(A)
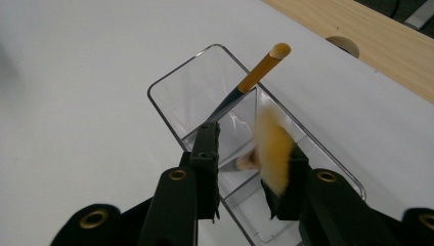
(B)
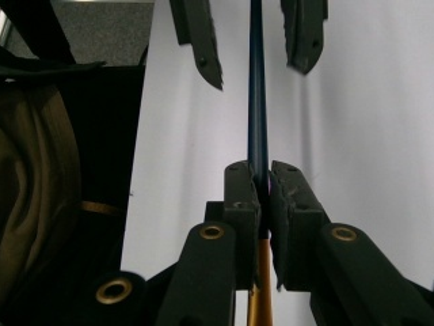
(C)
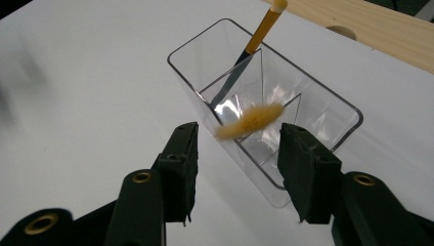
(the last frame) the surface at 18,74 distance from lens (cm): 38.8
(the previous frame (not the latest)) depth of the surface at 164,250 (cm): 20.7
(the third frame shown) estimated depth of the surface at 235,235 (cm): 19.9
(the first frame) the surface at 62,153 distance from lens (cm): 26.0
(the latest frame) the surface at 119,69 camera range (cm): 33.5
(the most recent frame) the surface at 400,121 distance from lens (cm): 21.4
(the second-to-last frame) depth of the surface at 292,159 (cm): 22.0
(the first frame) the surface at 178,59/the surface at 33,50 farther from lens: surface at 33,50
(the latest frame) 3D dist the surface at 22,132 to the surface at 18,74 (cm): 13.8
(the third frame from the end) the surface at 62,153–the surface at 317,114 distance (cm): 29.1
